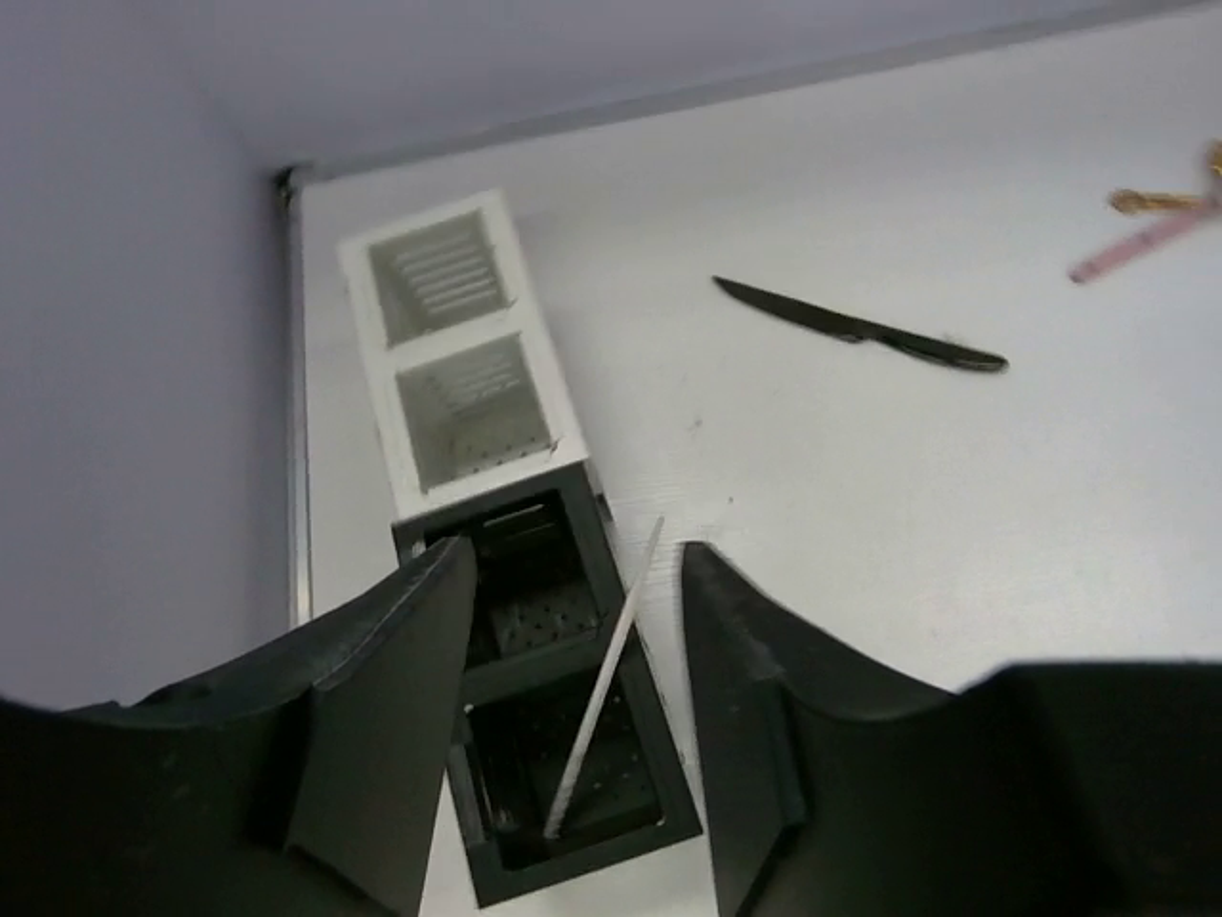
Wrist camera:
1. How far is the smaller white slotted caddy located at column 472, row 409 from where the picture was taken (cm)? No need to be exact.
49
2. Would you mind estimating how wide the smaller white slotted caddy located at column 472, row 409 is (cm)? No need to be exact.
10
